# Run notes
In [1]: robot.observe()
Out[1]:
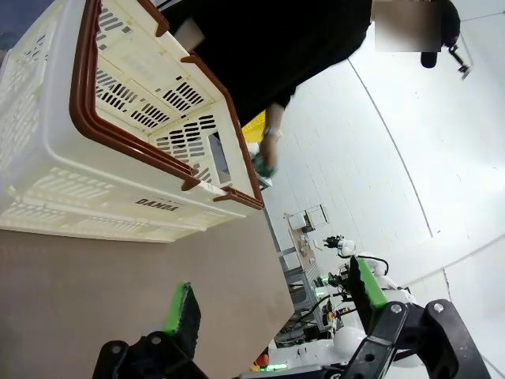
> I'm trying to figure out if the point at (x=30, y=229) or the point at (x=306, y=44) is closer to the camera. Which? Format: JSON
{"answer": "point at (x=30, y=229)"}
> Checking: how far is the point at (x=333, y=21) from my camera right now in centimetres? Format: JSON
{"answer_cm": 73.5}
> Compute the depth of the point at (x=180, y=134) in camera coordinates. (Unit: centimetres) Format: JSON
{"answer_cm": 53.3}
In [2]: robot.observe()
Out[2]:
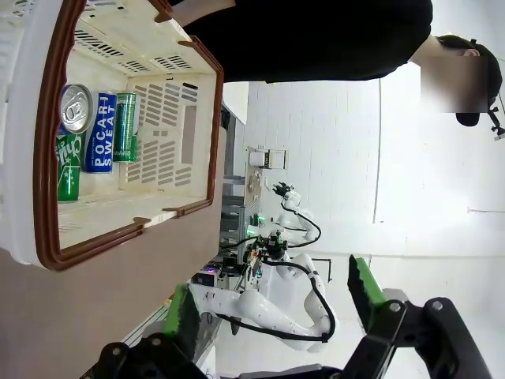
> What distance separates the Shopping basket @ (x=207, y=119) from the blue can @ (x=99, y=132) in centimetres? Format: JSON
{"answer_cm": 19.4}
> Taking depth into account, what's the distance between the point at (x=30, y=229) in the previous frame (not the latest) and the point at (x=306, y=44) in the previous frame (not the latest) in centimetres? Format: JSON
{"answer_cm": 83.8}
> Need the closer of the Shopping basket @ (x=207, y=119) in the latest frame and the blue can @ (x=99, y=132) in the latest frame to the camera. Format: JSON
{"answer": "blue can"}
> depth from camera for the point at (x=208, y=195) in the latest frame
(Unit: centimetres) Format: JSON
{"answer_cm": 52.6}
